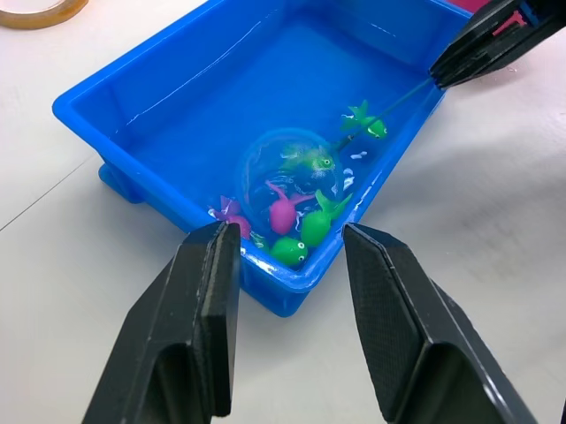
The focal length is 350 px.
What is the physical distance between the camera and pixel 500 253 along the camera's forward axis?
26.9 centimetres

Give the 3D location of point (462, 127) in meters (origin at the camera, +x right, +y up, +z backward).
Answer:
(0.167, 0.077, -0.321)

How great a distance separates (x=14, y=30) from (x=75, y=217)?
246mm

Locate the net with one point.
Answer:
(293, 165)

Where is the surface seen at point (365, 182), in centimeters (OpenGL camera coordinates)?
(4.8, 1.6, -20.4)

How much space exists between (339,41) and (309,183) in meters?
0.174

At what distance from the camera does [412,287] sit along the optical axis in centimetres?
6.5

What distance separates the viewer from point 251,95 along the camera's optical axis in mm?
295

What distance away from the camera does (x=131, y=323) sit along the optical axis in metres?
0.061

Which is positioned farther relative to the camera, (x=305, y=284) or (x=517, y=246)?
(x=517, y=246)

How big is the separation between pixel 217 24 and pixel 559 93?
35.0 cm

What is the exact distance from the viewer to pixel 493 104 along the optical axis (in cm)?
33.9

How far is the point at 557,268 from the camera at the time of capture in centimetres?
26.5

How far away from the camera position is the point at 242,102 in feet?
0.953

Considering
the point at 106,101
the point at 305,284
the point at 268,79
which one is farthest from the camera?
the point at 268,79

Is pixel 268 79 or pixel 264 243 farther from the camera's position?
pixel 268 79

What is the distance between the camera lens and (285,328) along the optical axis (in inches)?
8.49

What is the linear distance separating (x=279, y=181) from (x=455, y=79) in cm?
12.9
